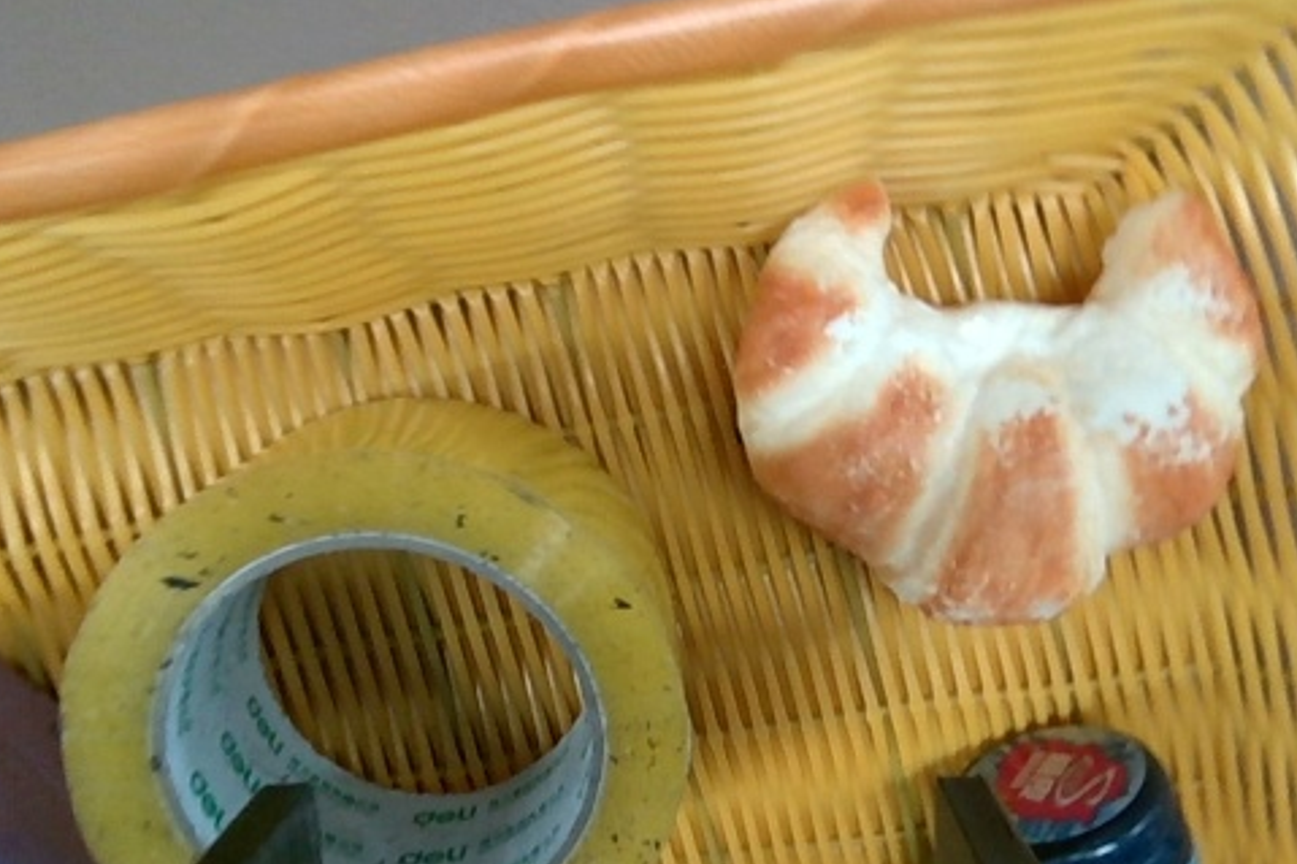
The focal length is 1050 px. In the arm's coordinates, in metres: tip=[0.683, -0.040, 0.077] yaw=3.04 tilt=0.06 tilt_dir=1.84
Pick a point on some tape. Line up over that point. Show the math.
Tape: pixel (643, 683)
Going straight down, the gripper lands at: (634, 717)
Gap right in the image ≈ 0.001 m
Gap up in the image ≈ 0.006 m
Image right, in the arm's axes = (cos(yaw), sin(yaw)) = (cos(3.04), sin(3.04)) = (-0.995, 0.101)
Image up, in the arm's axes = (-sin(yaw), cos(yaw)) = (-0.101, -0.995)
Move = gap right × image right + gap up × image up = 0.001 × (-0.995, 0.101) + 0.006 × (-0.101, -0.995) = (-0.002, -0.006) m
Goal = tip + move = (0.683, -0.040) + (-0.002, -0.006) = (0.681, -0.046) m
Length of the move = √((-0.002)² + (-0.006)²) = 0.006 m
Lined up already (within 0.02 m)? 0.006 < 0.02, so yes
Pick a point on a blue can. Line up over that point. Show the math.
Blue can: pixel (1087, 819)
Going straight down, the gripper lands at: (634, 717)
Gap right in the image ≈ 0.091 m
Gap up in the image ≈ -0.032 m
Image right, in the arm's axes = (cos(yaw), sin(yaw)) = (cos(3.04), sin(3.04)) = (-0.995, 0.101)
Image up, in the arm's axes = (-sin(yaw), cos(yaw)) = (-0.101, -0.995)
Move = gap right × image right + gap up × image up = 0.091 × (-0.995, 0.101) + (-0.032) × (-0.101, -0.995) = (-0.087, 0.041) m
Goal = tip + move = (0.683, -0.040) + (-0.087, 0.041) = (0.596, 0.001) m
Length of the move = √((-0.087)² + 0.041²) = 0.096 m
Lined up already (within 0.02 m)? 0.096 ≥ 0.02, so no
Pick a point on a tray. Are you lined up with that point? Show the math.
Tray: pixel (643, 44)
Going straight down, the gripper lands at: (634, 717)
Gap right in the image ≈ 0.005 m
Gap up in the image ≈ 0.113 m
Image right, in the arm's axes = (cos(yaw), sin(yaw)) = (cos(3.04), sin(3.04)) = (-0.995, 0.101)
Image up, in the arm's axes = (-sin(yaw), cos(yaw)) = (-0.101, -0.995)
Move = gap right × image right + gap up × image up = 0.005 × (-0.995, 0.101) + 0.113 × (-0.101, -0.995) = (-0.016, -0.112) m
Goal = tip + move = (0.683, -0.040) + (-0.016, -0.112) = (0.667, -0.152) m
Length of the move = √((-0.016)² + (-0.112)²) = 0.113 m
Lined up (within 0.02 m)? 0.113 ≥ 0.02, so no
